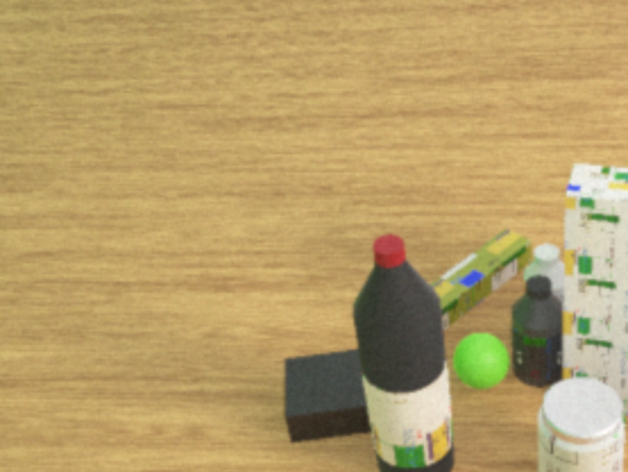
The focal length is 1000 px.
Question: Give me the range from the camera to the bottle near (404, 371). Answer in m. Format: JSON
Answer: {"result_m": 0.97}

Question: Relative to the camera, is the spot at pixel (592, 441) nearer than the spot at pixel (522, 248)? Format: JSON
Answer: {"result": true}

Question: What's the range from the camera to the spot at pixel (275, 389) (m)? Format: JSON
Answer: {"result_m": 1.24}

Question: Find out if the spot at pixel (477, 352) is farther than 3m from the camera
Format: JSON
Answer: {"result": false}

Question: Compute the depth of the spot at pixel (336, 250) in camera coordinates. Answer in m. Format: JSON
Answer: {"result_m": 1.44}

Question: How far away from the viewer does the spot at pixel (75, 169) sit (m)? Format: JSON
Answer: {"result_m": 1.72}

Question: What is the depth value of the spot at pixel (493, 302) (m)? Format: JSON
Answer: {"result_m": 1.30}

